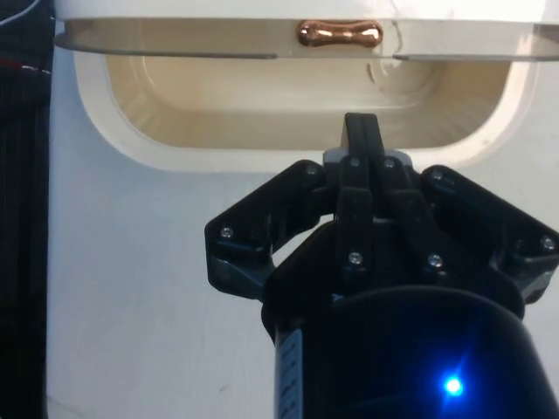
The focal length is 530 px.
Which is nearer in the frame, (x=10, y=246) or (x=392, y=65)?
(x=392, y=65)

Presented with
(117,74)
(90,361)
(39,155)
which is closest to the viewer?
(117,74)

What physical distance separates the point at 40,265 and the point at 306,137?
101.7 cm

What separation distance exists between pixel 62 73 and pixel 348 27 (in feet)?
1.234

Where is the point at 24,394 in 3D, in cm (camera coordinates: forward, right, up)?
(144.3, -69.2, -47.5)

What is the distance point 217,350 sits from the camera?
2.220ft

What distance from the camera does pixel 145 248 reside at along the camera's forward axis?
2.044ft

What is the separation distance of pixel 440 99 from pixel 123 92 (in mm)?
301

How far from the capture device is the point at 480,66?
0.462 meters

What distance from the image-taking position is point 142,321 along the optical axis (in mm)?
659

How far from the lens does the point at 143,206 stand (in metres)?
0.604

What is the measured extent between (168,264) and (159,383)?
0.173m

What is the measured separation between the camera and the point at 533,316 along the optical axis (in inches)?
26.14

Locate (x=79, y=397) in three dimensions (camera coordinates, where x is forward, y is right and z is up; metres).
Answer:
(0.699, -0.263, -0.233)

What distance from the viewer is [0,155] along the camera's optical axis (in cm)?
120.4

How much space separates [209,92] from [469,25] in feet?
1.056

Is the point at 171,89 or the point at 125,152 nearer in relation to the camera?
the point at 125,152

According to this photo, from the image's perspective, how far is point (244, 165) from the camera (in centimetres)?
43.1

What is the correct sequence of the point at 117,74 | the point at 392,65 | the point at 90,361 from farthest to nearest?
the point at 90,361, the point at 392,65, the point at 117,74

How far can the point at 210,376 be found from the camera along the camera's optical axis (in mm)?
691

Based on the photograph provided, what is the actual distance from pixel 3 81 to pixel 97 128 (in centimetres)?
106.4

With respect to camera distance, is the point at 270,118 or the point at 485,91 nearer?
the point at 485,91

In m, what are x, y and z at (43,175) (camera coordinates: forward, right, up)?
(1.223, -0.543, 0.100)
